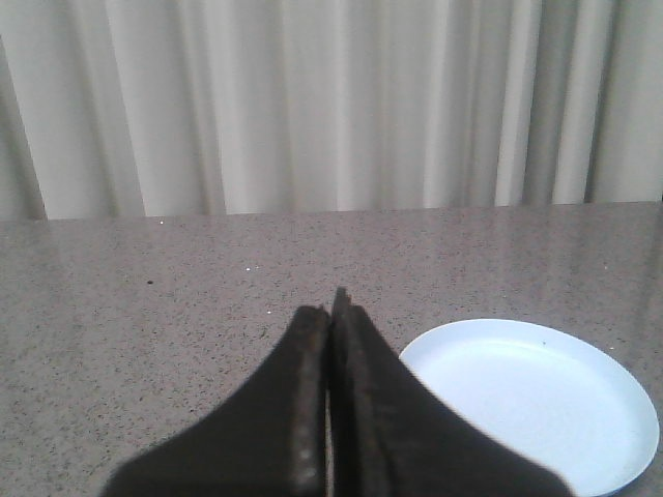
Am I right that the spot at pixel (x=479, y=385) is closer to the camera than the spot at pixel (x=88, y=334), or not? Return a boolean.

True

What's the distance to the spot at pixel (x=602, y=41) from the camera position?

68.5 centimetres.

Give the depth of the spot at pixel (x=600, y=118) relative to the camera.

75.4 centimetres.

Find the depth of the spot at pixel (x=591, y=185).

79.6 centimetres.

